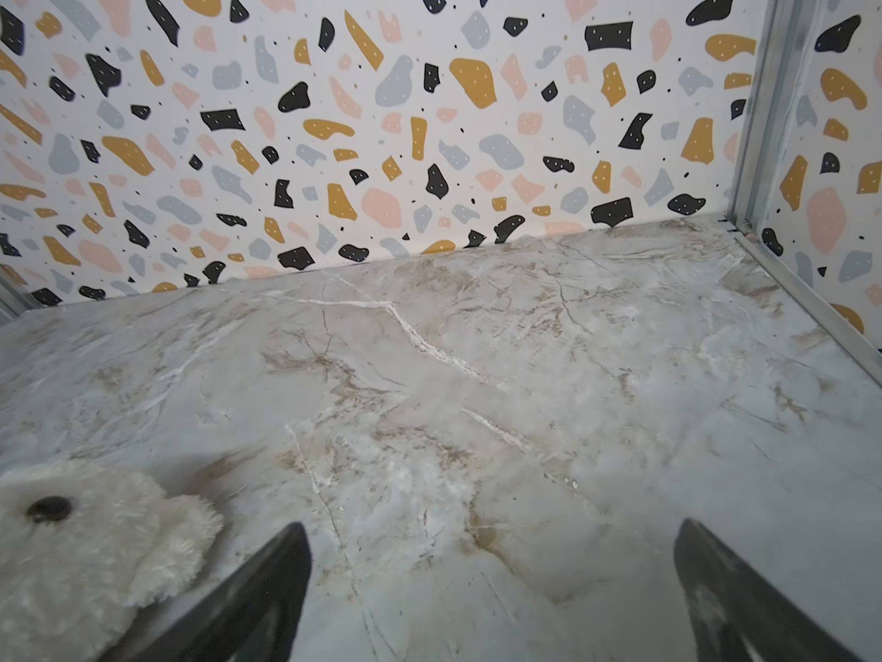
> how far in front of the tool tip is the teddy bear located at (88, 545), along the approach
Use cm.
Still 7.6 centimeters.
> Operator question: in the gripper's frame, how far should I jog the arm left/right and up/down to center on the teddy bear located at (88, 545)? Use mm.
Move 226 millimeters left and 110 millimeters down.
